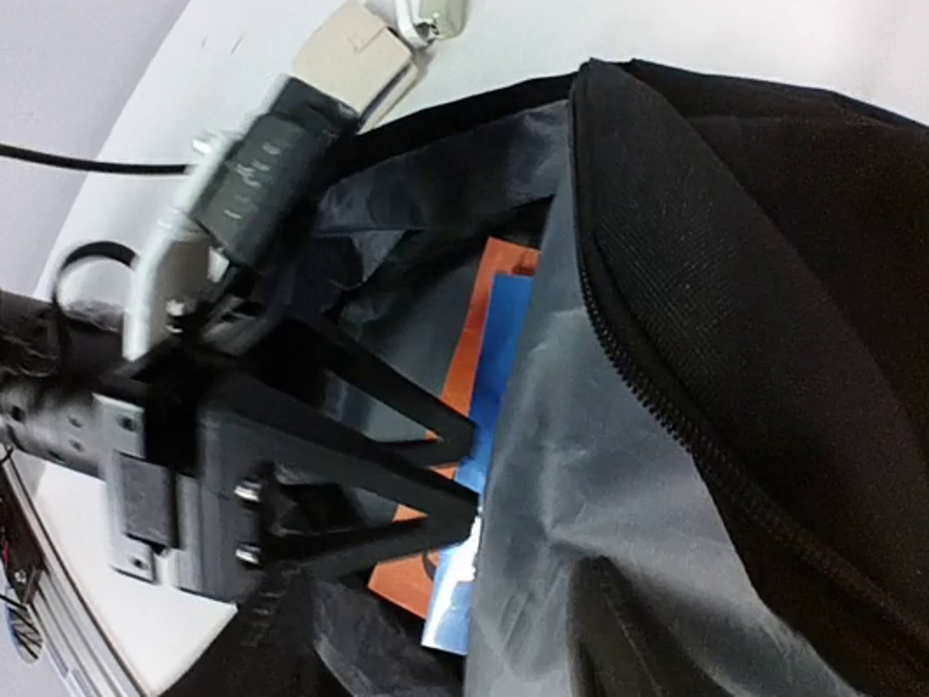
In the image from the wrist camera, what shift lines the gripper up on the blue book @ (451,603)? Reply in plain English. Go 0.1 centimetres to the left and 12.7 centimetres down.
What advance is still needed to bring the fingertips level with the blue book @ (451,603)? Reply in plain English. I'd say 7.9 centimetres.
